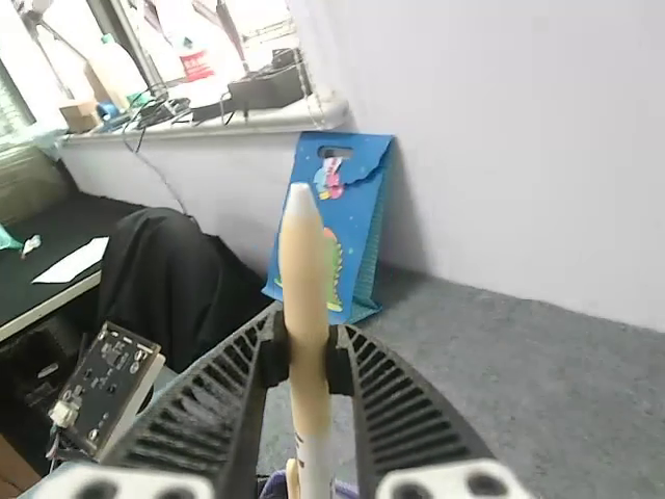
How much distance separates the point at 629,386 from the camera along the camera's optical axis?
0.436 metres

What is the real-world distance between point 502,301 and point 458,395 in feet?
0.500

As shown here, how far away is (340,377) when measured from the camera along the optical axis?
0.119m

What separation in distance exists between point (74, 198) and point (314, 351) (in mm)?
2119

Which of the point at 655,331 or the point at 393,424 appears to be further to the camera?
the point at 655,331

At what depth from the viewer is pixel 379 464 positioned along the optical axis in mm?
82

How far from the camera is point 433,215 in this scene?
2.111ft

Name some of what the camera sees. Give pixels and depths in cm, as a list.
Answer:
- blue gift bag [335, 224]: 67.2 cm
- cream-coloured pen [304, 270]: 11.5 cm

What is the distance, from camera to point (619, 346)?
0.475 m

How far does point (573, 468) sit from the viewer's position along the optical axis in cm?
39.3

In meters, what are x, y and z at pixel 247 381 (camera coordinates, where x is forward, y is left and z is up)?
(0.101, 0.017, -0.029)

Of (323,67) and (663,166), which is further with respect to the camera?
(323,67)

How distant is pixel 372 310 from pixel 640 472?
13.79 inches

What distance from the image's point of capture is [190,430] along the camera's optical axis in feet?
0.284

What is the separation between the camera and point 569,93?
0.444 meters

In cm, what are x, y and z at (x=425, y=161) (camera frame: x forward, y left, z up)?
(60.8, -12.7, 10.9)

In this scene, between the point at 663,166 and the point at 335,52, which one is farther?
the point at 335,52

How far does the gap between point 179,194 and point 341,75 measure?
73.7 cm
